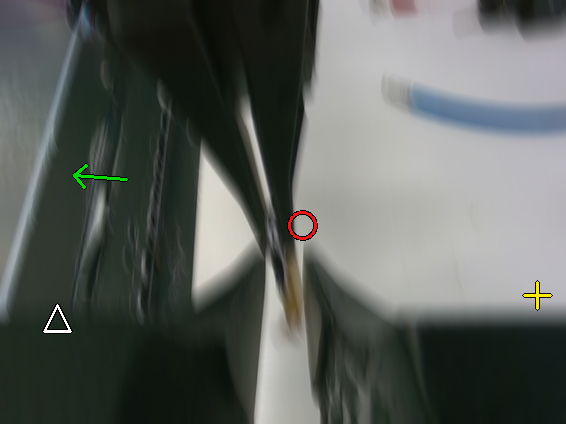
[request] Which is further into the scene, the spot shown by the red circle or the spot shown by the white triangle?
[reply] spot shown by the red circle
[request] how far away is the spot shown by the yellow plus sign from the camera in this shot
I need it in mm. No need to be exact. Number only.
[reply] 300
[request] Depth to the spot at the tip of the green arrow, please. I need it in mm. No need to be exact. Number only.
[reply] 352
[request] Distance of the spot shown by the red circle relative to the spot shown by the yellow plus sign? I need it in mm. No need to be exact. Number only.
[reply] 216
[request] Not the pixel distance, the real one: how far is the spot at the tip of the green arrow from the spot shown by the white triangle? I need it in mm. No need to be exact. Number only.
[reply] 374
